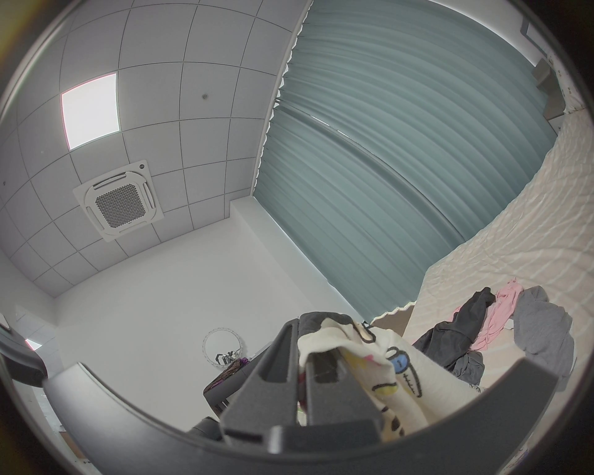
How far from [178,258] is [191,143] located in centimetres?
165.3

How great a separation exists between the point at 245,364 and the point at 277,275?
50.00 inches

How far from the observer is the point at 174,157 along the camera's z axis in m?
1.438

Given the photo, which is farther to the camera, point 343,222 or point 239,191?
point 239,191

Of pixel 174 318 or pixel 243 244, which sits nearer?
pixel 174 318

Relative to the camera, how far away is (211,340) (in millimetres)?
1619

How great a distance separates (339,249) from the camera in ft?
6.516

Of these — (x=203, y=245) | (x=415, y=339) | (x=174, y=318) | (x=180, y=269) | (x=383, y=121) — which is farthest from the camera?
(x=203, y=245)

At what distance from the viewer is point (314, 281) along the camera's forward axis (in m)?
2.236

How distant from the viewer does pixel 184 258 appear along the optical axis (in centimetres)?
213.4

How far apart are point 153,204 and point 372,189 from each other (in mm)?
2587

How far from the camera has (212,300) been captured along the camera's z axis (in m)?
1.937

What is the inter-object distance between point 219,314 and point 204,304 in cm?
24.6

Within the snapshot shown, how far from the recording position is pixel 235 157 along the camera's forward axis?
6.802 ft

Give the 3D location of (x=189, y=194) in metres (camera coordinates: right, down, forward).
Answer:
(-1.528, -0.609, 1.964)

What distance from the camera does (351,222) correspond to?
1.725m

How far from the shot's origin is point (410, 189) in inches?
45.21

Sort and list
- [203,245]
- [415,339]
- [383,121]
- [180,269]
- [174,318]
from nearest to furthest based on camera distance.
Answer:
[415,339], [383,121], [174,318], [180,269], [203,245]

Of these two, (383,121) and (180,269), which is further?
(180,269)

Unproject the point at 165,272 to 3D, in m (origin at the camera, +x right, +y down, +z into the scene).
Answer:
(-1.924, 0.514, 1.893)

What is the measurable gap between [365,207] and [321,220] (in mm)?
624

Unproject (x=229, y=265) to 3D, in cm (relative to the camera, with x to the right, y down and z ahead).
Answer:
(-103.7, 42.4, 233.9)

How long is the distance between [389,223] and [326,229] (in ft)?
2.611
